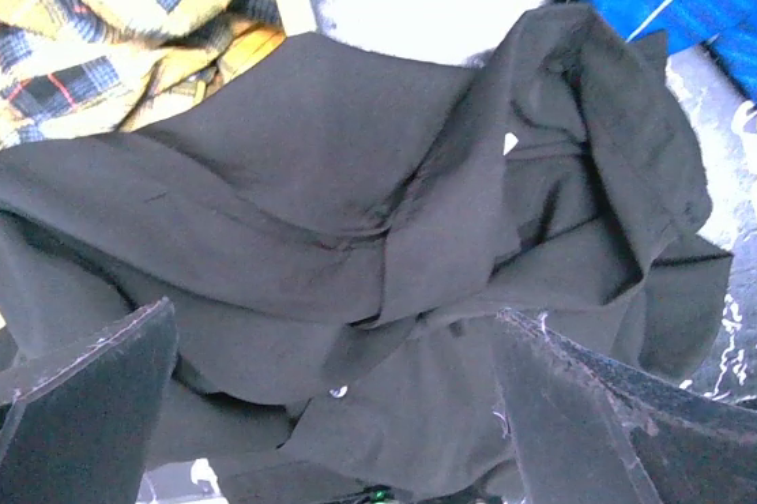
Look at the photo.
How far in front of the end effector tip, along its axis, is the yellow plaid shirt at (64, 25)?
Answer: 187 mm
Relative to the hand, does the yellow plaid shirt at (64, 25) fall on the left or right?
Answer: left
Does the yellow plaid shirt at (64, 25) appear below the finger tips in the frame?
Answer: no
